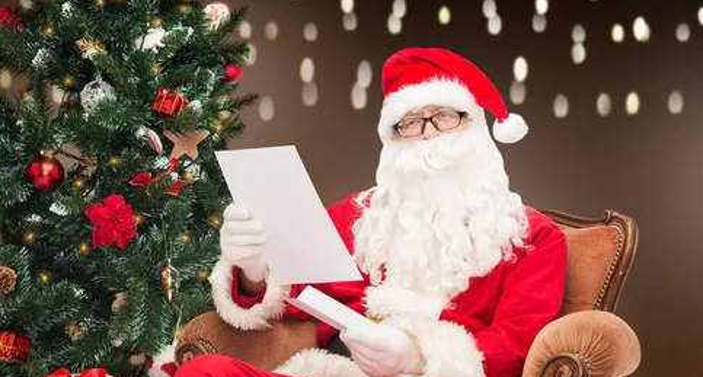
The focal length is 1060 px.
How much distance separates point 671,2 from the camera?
4095 mm

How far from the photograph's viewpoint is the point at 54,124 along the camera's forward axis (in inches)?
123

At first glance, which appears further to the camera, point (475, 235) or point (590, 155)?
point (590, 155)

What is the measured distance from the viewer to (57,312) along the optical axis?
3.12m

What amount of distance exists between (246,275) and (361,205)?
467 millimetres

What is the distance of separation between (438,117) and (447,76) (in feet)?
0.36

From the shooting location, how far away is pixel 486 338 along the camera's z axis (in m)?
2.44

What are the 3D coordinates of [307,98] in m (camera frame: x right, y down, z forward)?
(-0.18, -0.37, 4.35)

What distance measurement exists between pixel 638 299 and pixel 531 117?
83 cm

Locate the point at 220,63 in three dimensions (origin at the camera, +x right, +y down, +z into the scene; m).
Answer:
(-0.42, -0.40, 3.39)

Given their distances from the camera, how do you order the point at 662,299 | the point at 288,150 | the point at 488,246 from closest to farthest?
1. the point at 288,150
2. the point at 488,246
3. the point at 662,299

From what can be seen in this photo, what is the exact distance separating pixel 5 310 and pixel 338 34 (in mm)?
1874

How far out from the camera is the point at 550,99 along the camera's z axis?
4.21 meters

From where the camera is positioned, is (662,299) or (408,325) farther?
(662,299)

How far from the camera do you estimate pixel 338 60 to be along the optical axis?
4.34 metres

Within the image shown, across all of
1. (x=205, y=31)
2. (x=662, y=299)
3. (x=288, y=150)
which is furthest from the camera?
(x=662, y=299)

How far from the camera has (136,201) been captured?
3.17 metres

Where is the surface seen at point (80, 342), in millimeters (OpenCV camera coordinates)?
(-810, 462, 3182)

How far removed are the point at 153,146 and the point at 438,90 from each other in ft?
2.99

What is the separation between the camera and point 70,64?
3210mm

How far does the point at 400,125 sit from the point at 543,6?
164 centimetres

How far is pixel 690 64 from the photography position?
4.06 metres

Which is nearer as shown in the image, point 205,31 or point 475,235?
point 475,235
